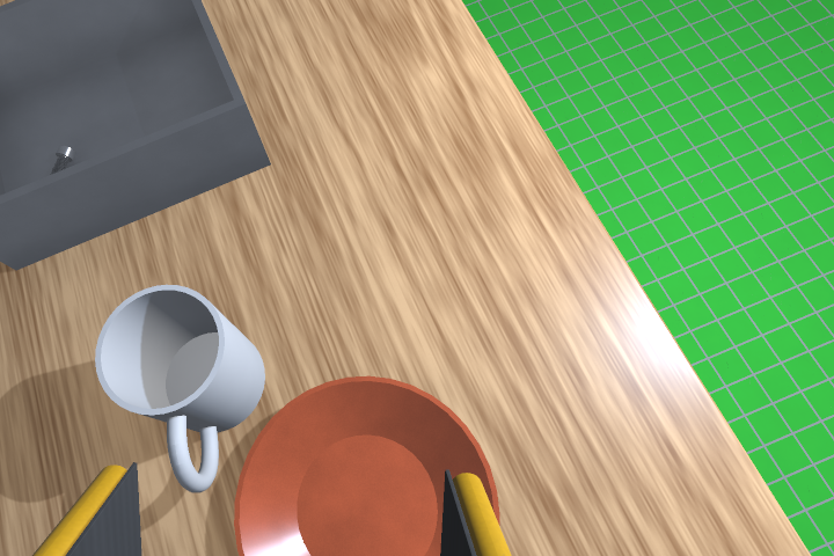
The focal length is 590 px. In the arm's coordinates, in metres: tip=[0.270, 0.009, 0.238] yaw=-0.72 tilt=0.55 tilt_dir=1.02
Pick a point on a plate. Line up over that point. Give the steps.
Plate: at (355, 473)
Going straight down, the gripper lands at: (370, 503)
Error right in the image ≈ -0.010 m
Error up in the image ≈ 0.016 m
Image right, in the arm's axes = (cos(yaw), sin(yaw)) = (cos(-0.72), sin(-0.72)) = (0.752, -0.659)
Image up, in the arm's axes = (-sin(yaw), cos(yaw)) = (0.659, 0.752)
Move = error right · image right + error up · image up = -0.010 · (0.752, -0.659) + 0.016 · (0.659, 0.752) = (0.003, 0.019) m
Goal = tip + move = (0.270, 0.009) + (0.003, 0.019) = (0.273, 0.028) m
Distance to move = √(0.003² + 0.019²) = 0.019 m
Already lined up (within 0.02 m)? 0.019 < 0.02, so yes
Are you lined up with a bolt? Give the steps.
Bolt: at (63, 158)
Going straight down, the gripper lands at: (370, 503)
Error right in the image ≈ -0.234 m
Error up in the image ≈ 0.236 m
Image right, in the arm's axes = (cos(yaw), sin(yaw)) = (cos(-0.72), sin(-0.72)) = (0.752, -0.659)
Image up, in the arm's axes = (-sin(yaw), cos(yaw)) = (0.659, 0.752)
Move = error right · image right + error up · image up = -0.234 · (0.752, -0.659) + 0.236 · (0.659, 0.752) = (-0.020, 0.332) m
Goal = tip + move = (0.270, 0.009) + (-0.020, 0.332) = (0.250, 0.341) m
Distance to move = √((-0.020)² + 0.332²) = 0.333 m
Lined up (within 0.02 m)? 0.333 ≥ 0.02, so no
